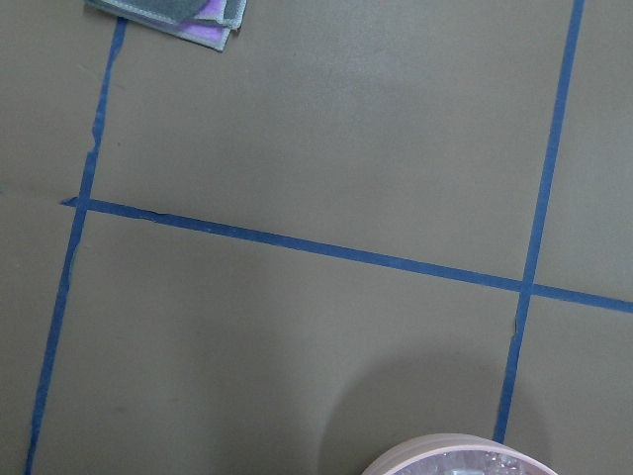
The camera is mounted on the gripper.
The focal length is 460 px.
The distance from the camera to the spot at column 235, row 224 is 16.0 inches.
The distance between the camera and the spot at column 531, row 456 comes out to 16.1 inches.
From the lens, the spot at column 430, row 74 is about 16.3 inches away.
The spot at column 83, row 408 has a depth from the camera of 15.8 inches.
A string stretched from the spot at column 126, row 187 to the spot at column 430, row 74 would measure 11.5 inches.
